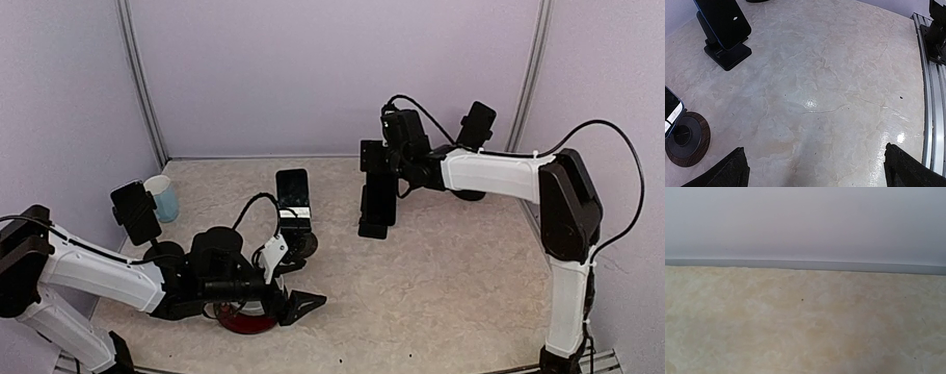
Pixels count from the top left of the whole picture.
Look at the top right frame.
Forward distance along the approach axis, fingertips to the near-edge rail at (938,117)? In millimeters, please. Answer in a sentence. Projected onto the approach axis, the distance from the fingertips to the near-edge rail at (938,117) comes to 116 mm.
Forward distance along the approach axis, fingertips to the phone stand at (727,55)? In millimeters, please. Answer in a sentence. Projected onto the approach axis, the distance from the fingertips to the phone stand at (727,55) comes to 234 mm.
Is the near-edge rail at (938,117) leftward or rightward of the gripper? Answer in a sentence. In this image, the near-edge rail at (938,117) sits on the gripper's right.
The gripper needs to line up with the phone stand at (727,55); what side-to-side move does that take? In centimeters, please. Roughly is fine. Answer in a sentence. To line the gripper up with the phone stand at (727,55), it needs to move 18 cm to the left.
